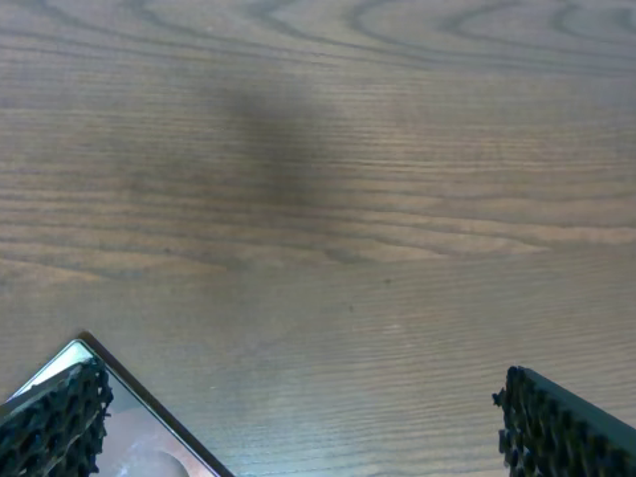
[request] Tell me how far into the scene the spot at (607, 54) sits, measured from the camera. In centimeters, please. Number only.
[reply] 48.3
[request] What depth would a depth sensor at the camera report for the spot at (153, 322), in centimeters? Number only.
[reply] 30.5
[request] Judging from the image, how far is the spot at (88, 298) from the spot at (452, 212), in centimeters? Number only.
[reply] 29.9
